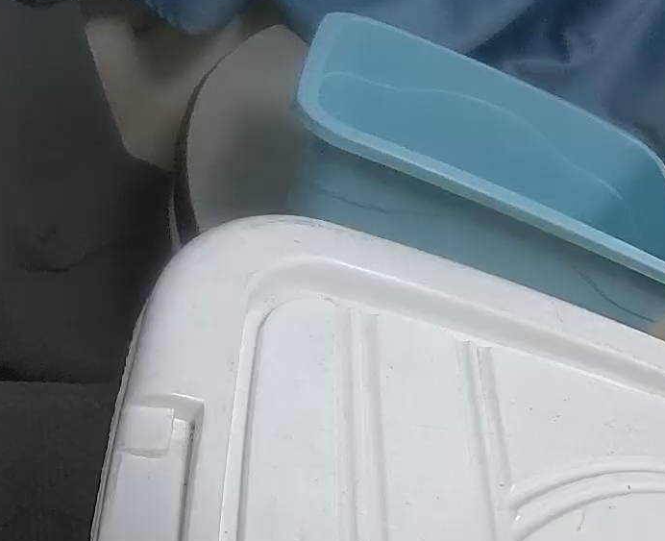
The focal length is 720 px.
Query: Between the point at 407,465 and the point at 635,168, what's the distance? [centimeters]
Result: As the crow flies, the point at 407,465 to the point at 635,168 is 54.2 centimetres.
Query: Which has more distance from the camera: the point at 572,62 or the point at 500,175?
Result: Between the point at 500,175 and the point at 572,62, the greater distance from the camera belongs to the point at 572,62.
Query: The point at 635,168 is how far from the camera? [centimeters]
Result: Measured from the camera, the point at 635,168 is 61.2 centimetres away.
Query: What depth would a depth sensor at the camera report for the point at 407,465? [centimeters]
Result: The depth of the point at 407,465 is 15.4 centimetres.
